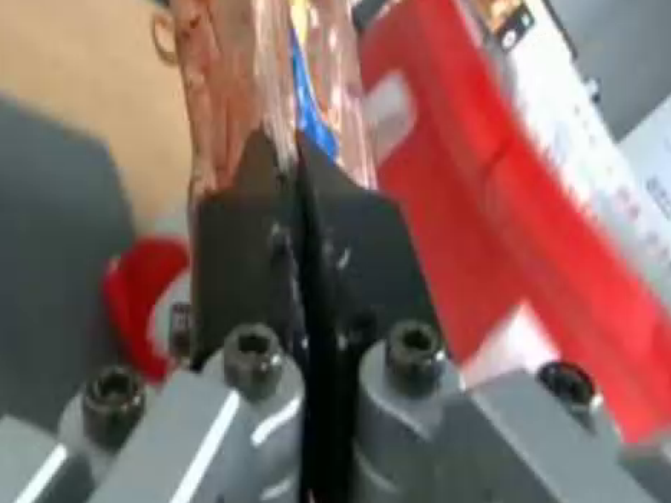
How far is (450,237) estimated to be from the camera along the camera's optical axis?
301mm

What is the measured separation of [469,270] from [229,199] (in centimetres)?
19.1

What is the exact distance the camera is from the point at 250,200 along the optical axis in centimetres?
12.1

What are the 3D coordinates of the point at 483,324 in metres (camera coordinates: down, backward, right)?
(0.021, -0.294, 0.057)

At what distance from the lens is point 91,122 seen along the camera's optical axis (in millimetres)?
606

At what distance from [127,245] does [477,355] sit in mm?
354

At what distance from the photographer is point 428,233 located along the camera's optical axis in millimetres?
308

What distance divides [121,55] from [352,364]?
69.0 cm

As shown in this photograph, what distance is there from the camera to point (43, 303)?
0.440 metres

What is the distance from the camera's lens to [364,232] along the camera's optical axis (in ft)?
0.393

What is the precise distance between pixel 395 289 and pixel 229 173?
4.0cm

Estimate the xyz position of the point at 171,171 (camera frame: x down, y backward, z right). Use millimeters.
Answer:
(-62, -704, -170)

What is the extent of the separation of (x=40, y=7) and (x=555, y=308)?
1.731ft

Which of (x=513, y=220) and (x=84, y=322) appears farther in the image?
(x=84, y=322)

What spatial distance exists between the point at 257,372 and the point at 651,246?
510mm

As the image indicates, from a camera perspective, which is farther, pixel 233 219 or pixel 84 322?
pixel 84 322

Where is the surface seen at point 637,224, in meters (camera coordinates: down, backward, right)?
(-0.016, -0.553, 0.218)

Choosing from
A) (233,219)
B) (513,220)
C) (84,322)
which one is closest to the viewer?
(233,219)

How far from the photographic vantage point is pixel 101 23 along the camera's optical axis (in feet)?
2.371

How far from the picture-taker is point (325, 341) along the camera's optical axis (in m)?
0.108

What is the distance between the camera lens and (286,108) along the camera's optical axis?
13.7 cm

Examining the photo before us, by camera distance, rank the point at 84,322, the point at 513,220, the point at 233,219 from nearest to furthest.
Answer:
the point at 233,219
the point at 513,220
the point at 84,322
